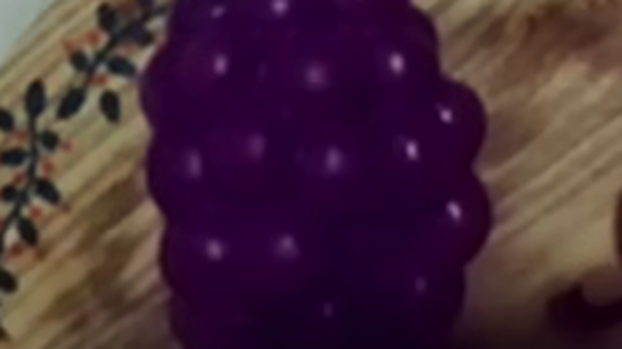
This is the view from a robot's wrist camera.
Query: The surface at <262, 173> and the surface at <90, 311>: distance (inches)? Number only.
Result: 3
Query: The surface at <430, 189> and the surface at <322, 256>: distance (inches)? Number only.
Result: 1
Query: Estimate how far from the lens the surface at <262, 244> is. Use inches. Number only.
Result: 6
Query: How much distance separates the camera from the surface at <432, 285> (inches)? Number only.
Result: 7
